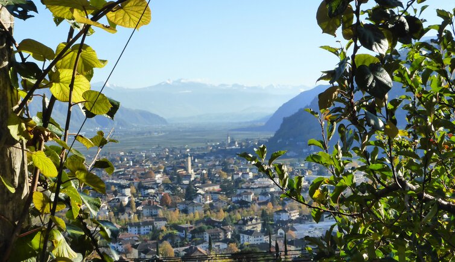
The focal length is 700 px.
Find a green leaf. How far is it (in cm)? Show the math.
Location: (84, 59)
Edges: (55, 52), (105, 64)
Size in the image = sqrt((105 - 55)**2 + (64 - 52)**2) = 51 px
Physical size ~ 12.6 cm
Distance from the camera = focal length * physical size / size in the image = 700 * 12.6 / 51 = 172.9 cm
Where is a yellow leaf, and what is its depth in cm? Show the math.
Location: (92, 22)
Edges: (72, 14), (116, 32)
Size in the image = sqrt((116 - 72)**2 + (32 - 14)**2) = 48 px
Physical size ~ 11.4 cm
Distance from the camera = focal length * physical size / size in the image = 700 * 11.4 / 48 = 166.2 cm
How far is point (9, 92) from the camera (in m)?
1.696
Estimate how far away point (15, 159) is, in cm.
169.6
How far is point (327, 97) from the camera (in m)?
1.707
